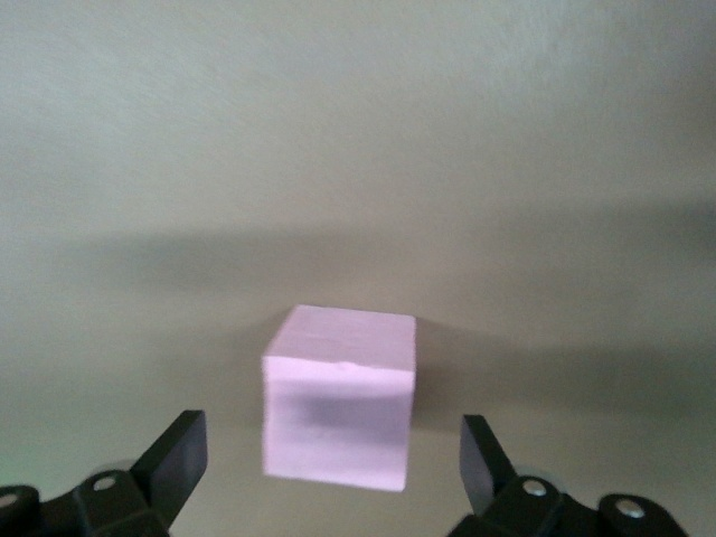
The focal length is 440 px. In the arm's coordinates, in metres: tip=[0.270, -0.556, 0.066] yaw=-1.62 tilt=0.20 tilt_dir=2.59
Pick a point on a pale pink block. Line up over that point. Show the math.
Pale pink block: pixel (339, 366)
Going straight down, the gripper lands at: (339, 415)
Offset right in the image: about 0.000 m
Offset up in the image: about 0.022 m
Image right, in the arm's axes = (cos(yaw), sin(yaw)) = (cos(-1.62), sin(-1.62)) = (-0.049, -0.999)
Image up, in the arm's axes = (-sin(yaw), cos(yaw)) = (0.999, -0.049)
Move = offset right * image right + offset up * image up = 0.000 * (-0.049, -0.999) + 0.022 * (0.999, -0.049) = (0.022, -0.001) m
Target = tip + move = (0.270, -0.556) + (0.022, -0.001) = (0.292, -0.557) m
Distance to move = sqrt(0.022^2 + (-0.001)^2) = 0.022 m
Lined up before moving (within 0.02 m)? 0.022 >= 0.02, so no
